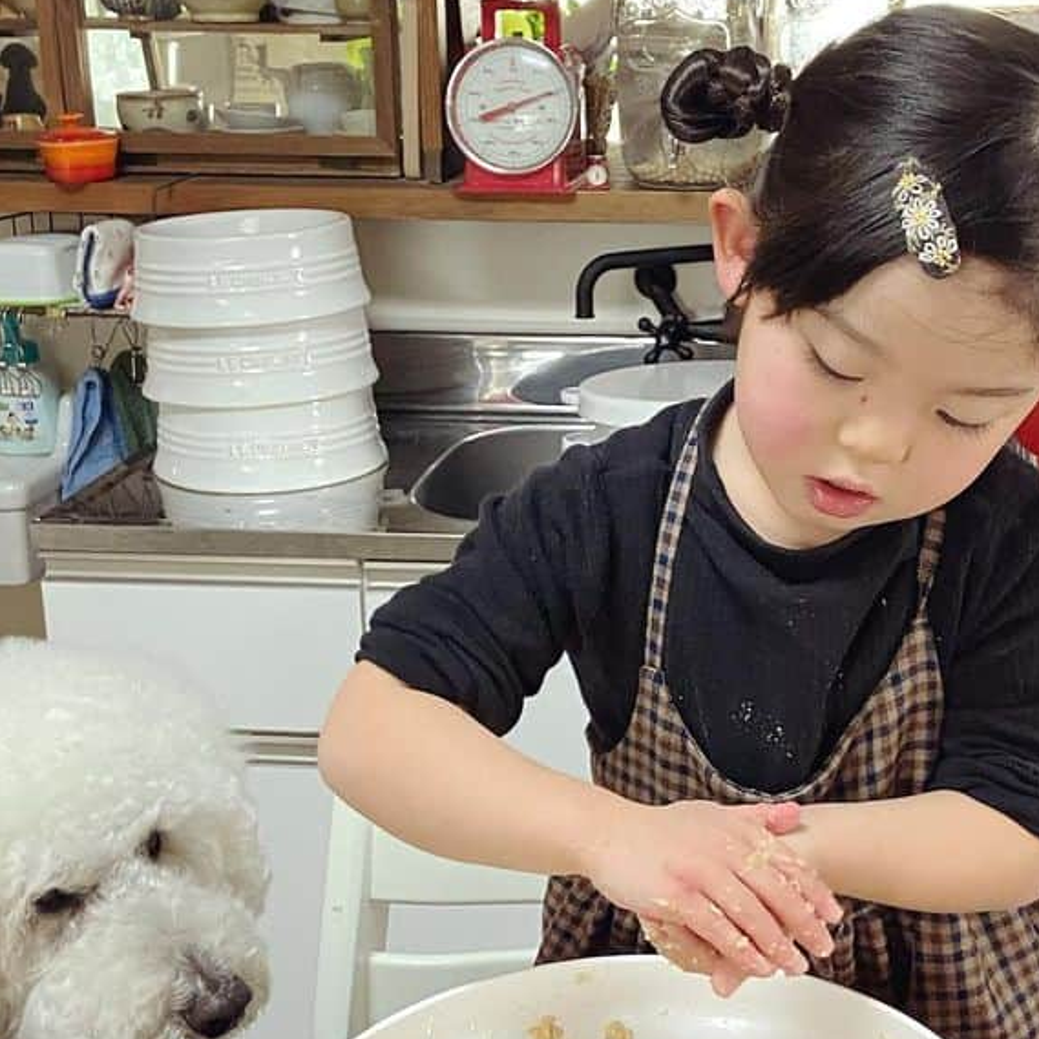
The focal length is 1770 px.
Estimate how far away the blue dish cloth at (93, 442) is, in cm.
227.0
